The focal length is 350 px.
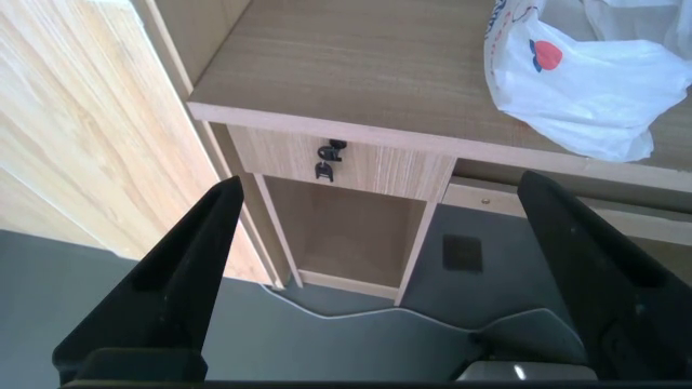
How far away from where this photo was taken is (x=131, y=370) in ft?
0.21

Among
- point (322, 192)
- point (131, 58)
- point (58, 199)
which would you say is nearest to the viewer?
point (131, 58)

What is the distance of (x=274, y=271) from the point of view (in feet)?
3.06

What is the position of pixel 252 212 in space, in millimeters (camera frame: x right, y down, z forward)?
(-174, 18, 690)

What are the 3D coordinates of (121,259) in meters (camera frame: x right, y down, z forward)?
(-0.688, 0.177, 1.114)

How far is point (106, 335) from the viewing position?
0.07 m

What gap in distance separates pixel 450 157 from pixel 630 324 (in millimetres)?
370

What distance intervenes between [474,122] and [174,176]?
469mm

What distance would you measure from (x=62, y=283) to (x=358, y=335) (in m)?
0.90

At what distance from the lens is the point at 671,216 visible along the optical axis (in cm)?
44.3

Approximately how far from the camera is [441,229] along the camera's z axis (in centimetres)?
114.6

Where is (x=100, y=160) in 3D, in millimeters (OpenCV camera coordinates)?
(-401, -71, 590)

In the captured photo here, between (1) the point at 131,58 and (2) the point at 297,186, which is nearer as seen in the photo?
(1) the point at 131,58

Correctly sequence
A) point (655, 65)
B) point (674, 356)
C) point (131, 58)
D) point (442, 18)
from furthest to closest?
point (442, 18)
point (131, 58)
point (655, 65)
point (674, 356)

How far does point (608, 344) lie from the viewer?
8.6 cm

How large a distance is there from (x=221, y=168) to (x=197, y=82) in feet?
0.49

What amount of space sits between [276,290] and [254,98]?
28.87 inches

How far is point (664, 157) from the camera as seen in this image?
0.37 meters

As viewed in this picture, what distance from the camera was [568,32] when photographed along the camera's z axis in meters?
0.48

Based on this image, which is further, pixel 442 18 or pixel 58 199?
pixel 58 199

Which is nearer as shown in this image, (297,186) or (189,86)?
(189,86)

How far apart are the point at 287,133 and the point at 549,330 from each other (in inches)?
36.04

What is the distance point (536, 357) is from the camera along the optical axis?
930 mm
